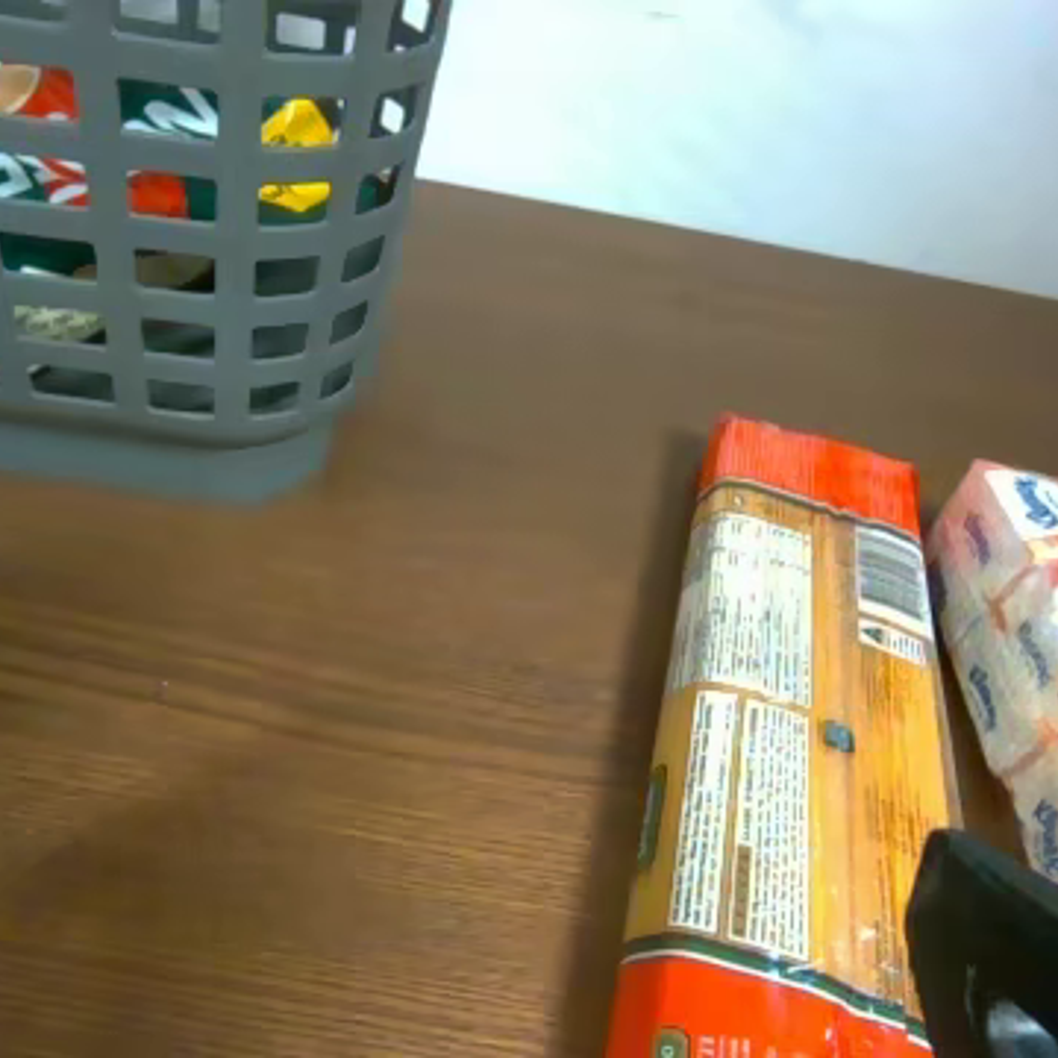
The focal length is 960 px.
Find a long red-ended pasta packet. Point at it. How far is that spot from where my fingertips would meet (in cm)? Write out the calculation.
Where the fingertips would meet: pixel (439, 875), depth ≈ 9.5 cm
Long red-ended pasta packet: pixel (797, 794), depth ≈ 24.9 cm
Ahead = object depth - fingertip depth = 24.9 - 9.5 = 15.4 cm
Right of the fingertips ≈ 9.4 cm
Down from the fingertips ≈ 3.6 cm
Distance = √(ahead² + right² + down²) = √(15.4² + 9.4² + 3.6²) = 18.4 cm
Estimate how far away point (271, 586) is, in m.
0.318
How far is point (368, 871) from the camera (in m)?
0.248
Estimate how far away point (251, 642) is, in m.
0.298
